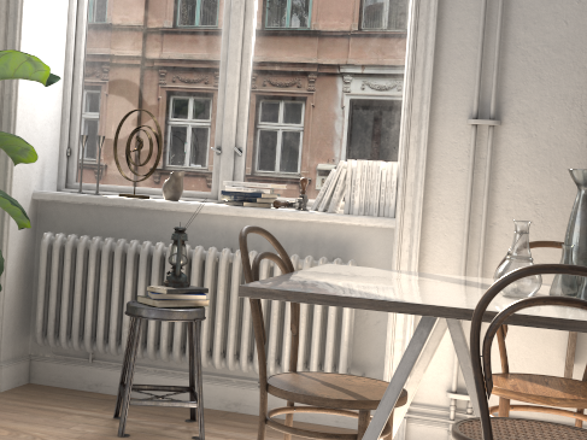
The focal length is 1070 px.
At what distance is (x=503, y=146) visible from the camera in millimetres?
4342

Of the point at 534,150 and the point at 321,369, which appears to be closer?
the point at 534,150

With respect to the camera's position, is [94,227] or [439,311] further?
[94,227]

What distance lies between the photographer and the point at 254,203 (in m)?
4.86

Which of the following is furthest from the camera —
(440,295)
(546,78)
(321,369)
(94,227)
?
(94,227)

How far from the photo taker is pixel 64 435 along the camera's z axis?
4192 millimetres

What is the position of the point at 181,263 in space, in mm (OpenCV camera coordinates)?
(-470, 182, 4456)

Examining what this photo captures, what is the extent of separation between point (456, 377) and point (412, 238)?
585mm

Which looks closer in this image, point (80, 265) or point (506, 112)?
point (506, 112)

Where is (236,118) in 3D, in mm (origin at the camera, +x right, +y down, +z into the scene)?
(-272, -485, 5111)

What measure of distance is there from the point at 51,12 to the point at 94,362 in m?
1.71

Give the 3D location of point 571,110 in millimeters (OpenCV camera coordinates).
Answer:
(1076, -427, 4280)

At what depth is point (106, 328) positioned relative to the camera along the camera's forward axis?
493 cm

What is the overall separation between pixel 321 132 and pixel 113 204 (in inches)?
40.6

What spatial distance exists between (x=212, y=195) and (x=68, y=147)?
2.65ft

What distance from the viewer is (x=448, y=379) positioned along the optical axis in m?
4.41

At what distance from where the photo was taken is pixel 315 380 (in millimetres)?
3392

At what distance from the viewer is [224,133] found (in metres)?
5.11

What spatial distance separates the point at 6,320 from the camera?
16.2ft

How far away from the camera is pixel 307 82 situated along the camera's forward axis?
5.05m

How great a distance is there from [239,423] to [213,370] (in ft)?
1.15

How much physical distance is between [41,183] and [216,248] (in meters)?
1.01

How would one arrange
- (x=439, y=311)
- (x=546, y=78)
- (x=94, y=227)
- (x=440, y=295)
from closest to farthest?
(x=439, y=311), (x=440, y=295), (x=546, y=78), (x=94, y=227)
